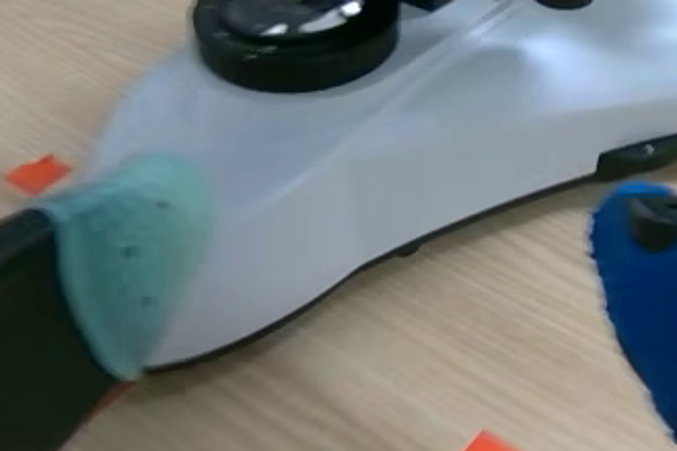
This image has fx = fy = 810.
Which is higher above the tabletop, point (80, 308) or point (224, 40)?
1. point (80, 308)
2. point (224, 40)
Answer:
1.
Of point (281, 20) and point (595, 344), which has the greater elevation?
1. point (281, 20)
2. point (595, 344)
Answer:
1.
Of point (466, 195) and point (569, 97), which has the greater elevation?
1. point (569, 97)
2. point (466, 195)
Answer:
1.
